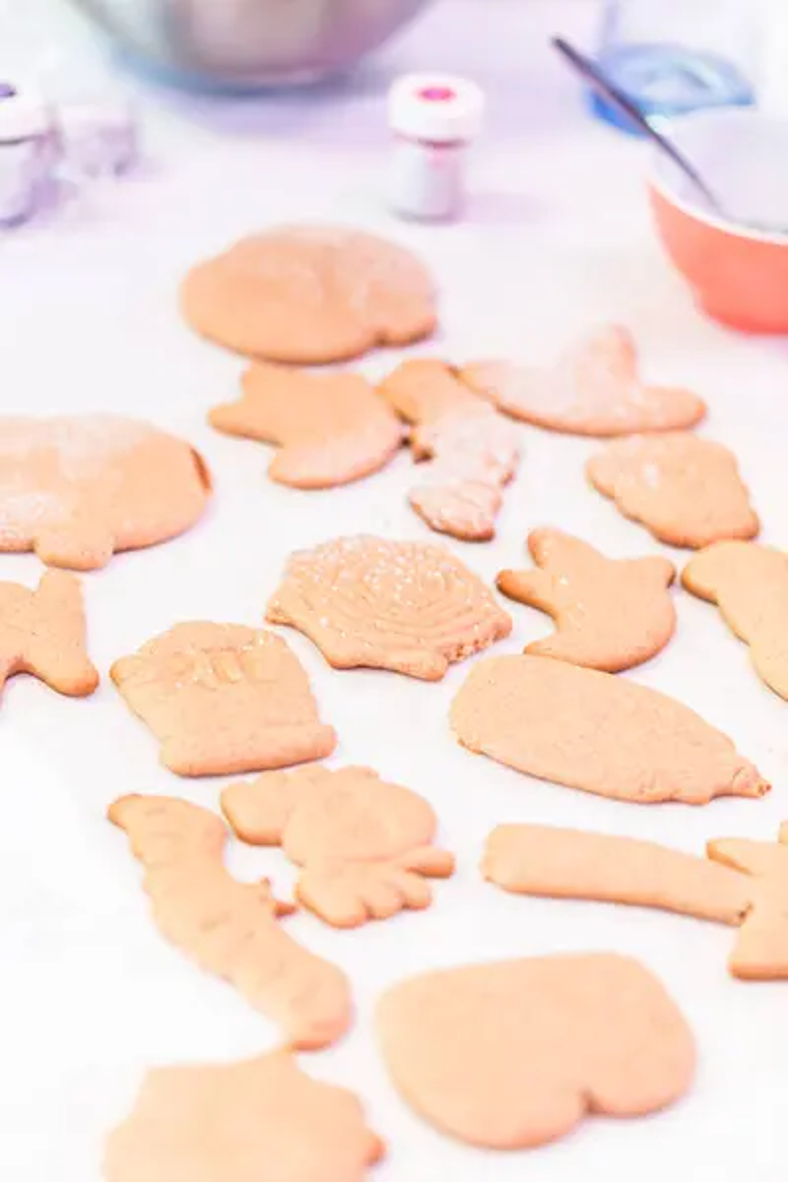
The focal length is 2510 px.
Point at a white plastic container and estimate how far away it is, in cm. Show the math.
Position in the image: (432, 142)
Edge pixels: (424, 219), (440, 75)
Apparent size = √((440 - 424)² + (219 - 75)²) = 145 px
Actual size ≈ 5.6 cm
Distance = focal length · actual size / apparent size = 2510 · 5.6 / 145 = 96.9 cm
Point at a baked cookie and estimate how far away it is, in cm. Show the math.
Position in the image: (597, 735)
Edge pixels: (459, 692), (767, 787)
Apparent size = √((767 - 459)² + (787 - 692)²) = 322 px
Actual size ≈ 9.5 cm
Distance = focal length · actual size / apparent size = 2510 · 9.5 / 322 = 74.1 cm
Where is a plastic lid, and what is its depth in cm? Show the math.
Position in the image: (436, 107)
Edge pixels: (389, 105), (483, 111)
Apparent size = √((483 - 389)² + (111 - 105)²) = 94 px
Actual size ≈ 3.7 cm
Distance = focal length · actual size / apparent size = 2510 · 3.7 / 94 = 98.8 cm
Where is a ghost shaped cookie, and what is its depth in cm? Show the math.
Position in the image: (534, 1045)
Edge pixels: (385, 1052), (692, 1041)
Apparent size = √((692 - 385)² + (1052 - 1041)²) = 307 px
Actual size ≈ 8.1 cm
Distance = focal length · actual size / apparent size = 2510 · 8.1 / 307 = 66.2 cm
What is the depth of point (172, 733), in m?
0.734
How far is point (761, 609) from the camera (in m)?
0.793
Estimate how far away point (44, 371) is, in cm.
88.2
